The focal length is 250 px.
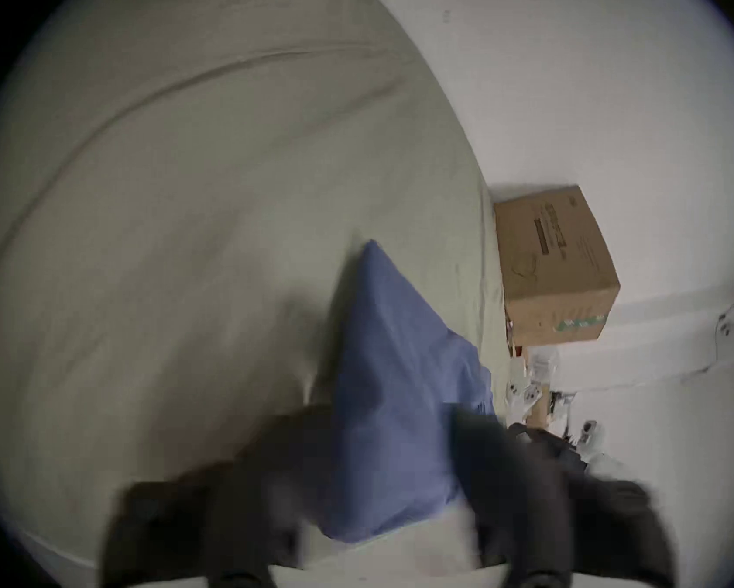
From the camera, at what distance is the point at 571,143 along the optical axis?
0.712 meters

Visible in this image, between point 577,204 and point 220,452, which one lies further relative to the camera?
point 577,204

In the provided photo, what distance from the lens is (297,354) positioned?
0.392 ft

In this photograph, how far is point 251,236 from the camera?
0.352ft

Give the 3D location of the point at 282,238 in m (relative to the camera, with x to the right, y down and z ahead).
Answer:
(-0.043, -0.029, 0.122)

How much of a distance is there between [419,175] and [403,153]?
0.122 ft

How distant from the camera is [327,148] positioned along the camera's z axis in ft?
0.518

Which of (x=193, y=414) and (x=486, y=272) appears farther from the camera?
(x=486, y=272)

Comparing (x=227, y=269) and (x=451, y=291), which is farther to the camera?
(x=451, y=291)

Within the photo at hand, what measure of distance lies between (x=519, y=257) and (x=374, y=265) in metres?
1.003

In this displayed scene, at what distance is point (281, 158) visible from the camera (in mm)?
125

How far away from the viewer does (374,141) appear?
211 mm

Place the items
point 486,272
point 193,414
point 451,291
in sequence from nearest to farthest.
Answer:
point 193,414 < point 451,291 < point 486,272

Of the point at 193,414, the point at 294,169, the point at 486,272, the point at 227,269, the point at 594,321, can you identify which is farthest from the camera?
the point at 594,321

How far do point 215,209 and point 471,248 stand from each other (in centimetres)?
45.5

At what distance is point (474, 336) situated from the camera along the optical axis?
1.290 feet

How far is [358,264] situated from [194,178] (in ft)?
0.371

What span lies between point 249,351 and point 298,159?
112mm

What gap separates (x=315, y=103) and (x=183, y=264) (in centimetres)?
15.3

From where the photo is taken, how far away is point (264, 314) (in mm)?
109

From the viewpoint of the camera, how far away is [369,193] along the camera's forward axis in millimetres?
191

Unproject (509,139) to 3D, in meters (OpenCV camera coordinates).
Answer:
(0.603, -0.689, 0.829)

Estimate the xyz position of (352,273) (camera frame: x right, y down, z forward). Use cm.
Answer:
(-1.0, -1.3, 16.2)
